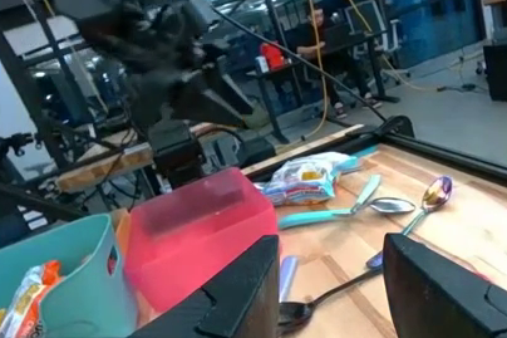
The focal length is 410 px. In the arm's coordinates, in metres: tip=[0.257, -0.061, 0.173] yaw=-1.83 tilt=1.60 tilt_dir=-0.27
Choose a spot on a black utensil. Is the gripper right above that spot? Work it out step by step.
Black utensil: at (295, 310)
Spot straight below the gripper: below the image
Offset right in the image ~ -0.075 m
Offset up in the image ~ 0.235 m
Image right, in the arm's axes = (cos(yaw), sin(yaw)) = (cos(-1.83), sin(-1.83)) = (-0.256, -0.967)
Image up, in the arm's axes = (-sin(yaw), cos(yaw)) = (0.967, -0.256)
Move = offset right * image right + offset up * image up = -0.075 * (-0.256, -0.967) + 0.235 * (0.967, -0.256) = (0.246, 0.012) m
Target = tip + move = (0.257, -0.061) + (0.246, 0.012) = (0.503, -0.049) m
Length of the move = sqrt(0.246**2 + 0.012**2) = 0.246 m
Lined up (within 0.02 m)? 0.246 >= 0.02, so no
